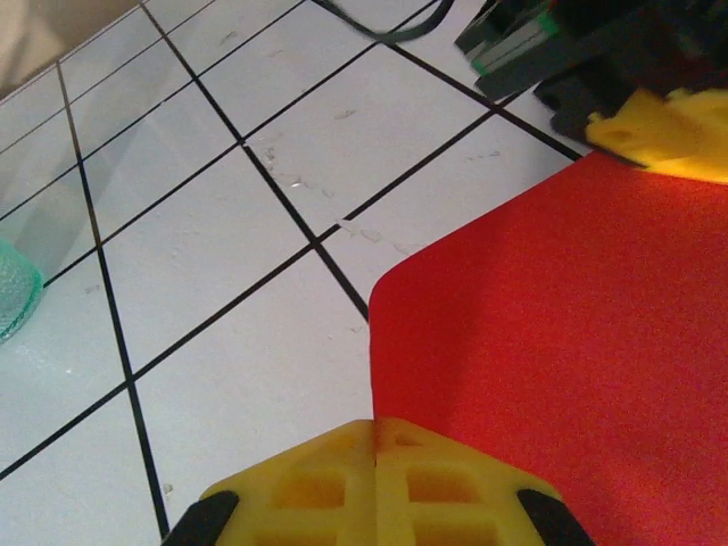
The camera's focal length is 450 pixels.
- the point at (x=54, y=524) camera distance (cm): 17
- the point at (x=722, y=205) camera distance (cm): 13
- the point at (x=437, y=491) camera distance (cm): 7
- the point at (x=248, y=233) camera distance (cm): 22
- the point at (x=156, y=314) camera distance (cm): 21
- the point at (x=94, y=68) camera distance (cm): 40
